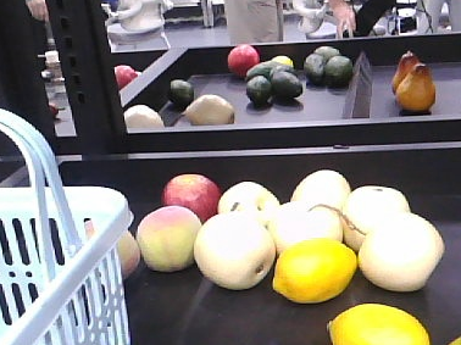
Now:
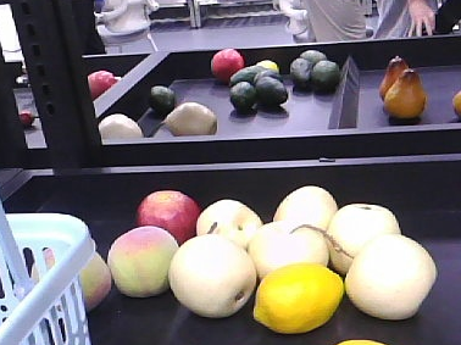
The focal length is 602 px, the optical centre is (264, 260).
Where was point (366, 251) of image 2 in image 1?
[378, 229]
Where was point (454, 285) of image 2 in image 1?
[460, 262]
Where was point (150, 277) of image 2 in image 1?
[176, 252]
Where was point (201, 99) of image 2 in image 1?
[219, 92]
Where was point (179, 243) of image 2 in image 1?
[203, 221]
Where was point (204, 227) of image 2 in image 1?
[225, 207]
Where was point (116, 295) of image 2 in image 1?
[144, 269]
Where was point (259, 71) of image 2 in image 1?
[274, 66]
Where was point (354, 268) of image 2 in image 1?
[366, 244]
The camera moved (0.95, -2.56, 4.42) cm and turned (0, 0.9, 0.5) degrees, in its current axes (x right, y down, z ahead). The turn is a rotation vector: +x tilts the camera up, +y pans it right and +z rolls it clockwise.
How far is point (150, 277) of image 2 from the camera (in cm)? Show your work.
Same point in image 1: (176, 252)
Lens distortion: small
Corrected for the turn = (176, 252) rotated by (0, -0.9, -0.5) degrees = (166, 253)
Parallax in y = 253 - 277 = -24 px
Pixels from centre = 253 - 260 = -7 px
Depth = (focal length × move down - pixels from centre × move ahead) / parallax = (602 × (-2.56) - (-7) × 4.42) / (-24) = (-1541.12 - (-30.94)) / (-24) = -1510.18 / (-24) = 62.9 cm
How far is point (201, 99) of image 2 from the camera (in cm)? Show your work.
Same point in image 1: (219, 92)
Lens distortion: small
Corrected for the turn = (219, 92) rotated by (0, -0.9, -0.5) degrees = (208, 92)
Parallax in x = 208 - 201 = 7 px, too small to triangulate
Estimated depth ≈ 137.8 cm
